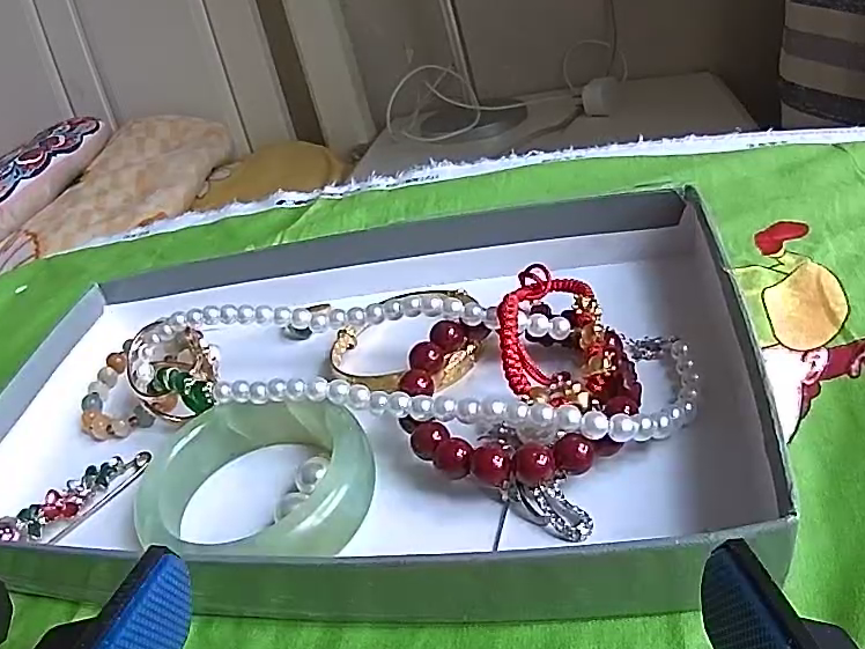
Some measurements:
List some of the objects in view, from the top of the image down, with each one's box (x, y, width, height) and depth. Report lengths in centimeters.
- white nightstand: [353, 73, 403, 105], 83.7 cm
- red braided bracelet: [497, 264, 139, 144], 21.4 cm
- light green jade bangle: [135, 401, 240, 158], 19.1 cm

